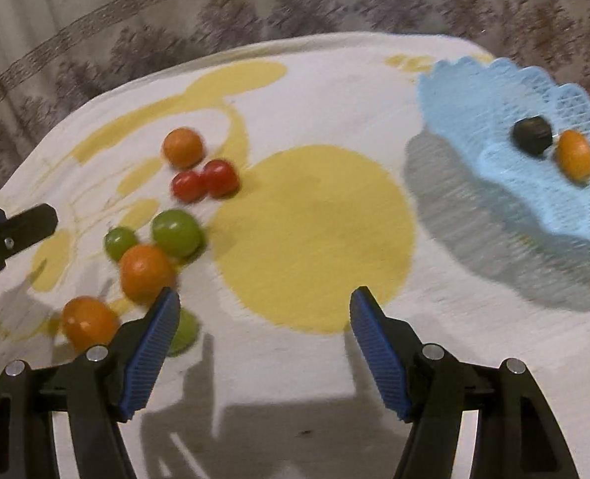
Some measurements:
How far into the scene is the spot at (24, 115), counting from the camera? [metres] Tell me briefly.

The distance from the camera to the spot at (24, 115) is 0.435 metres.

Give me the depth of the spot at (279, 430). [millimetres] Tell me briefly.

Along the camera's viewing axis, the spot at (279, 430) is 127 millimetres out.

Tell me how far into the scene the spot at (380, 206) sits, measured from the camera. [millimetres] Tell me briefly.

In camera coordinates, the spot at (380, 206) has a depth of 196 millimetres.

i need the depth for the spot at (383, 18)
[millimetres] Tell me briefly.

From the lens, the spot at (383, 18) is about 437 millimetres away.

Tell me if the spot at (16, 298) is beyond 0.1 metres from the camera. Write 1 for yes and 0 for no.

1

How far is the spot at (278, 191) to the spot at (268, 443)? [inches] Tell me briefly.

The spot at (278, 191) and the spot at (268, 443) are 6.7 inches apart.

